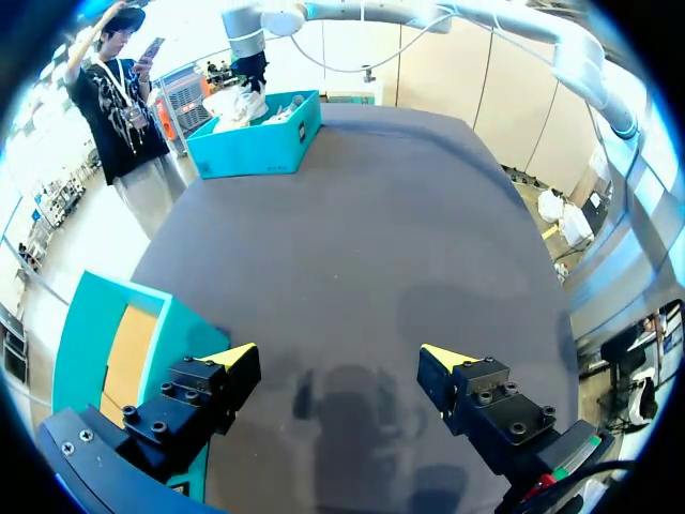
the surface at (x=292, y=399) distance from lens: 248 mm.
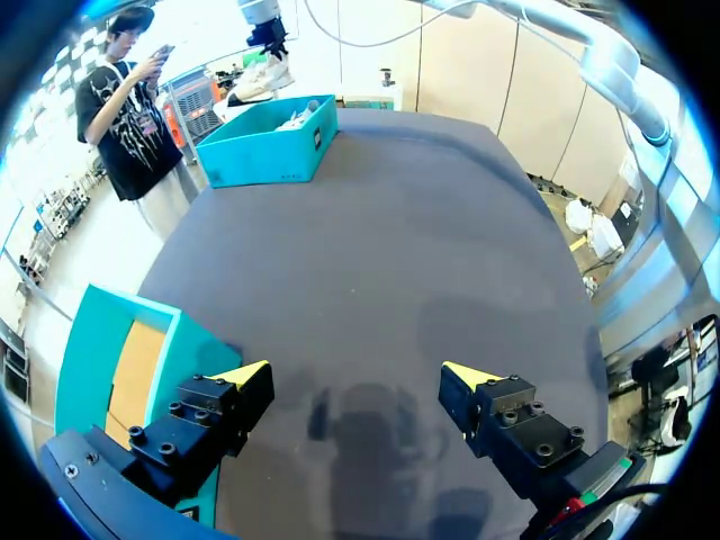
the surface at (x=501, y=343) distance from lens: 295 mm.
